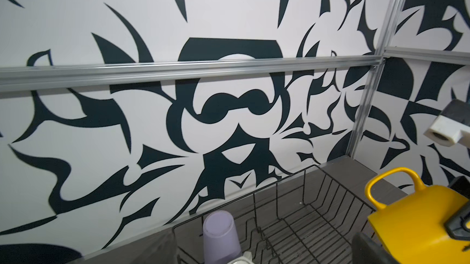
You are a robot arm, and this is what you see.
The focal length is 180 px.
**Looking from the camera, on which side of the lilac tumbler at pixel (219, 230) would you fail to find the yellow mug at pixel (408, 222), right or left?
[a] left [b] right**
[a] left

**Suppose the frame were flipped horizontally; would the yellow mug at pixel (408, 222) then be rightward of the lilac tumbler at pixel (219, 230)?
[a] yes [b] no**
[b] no

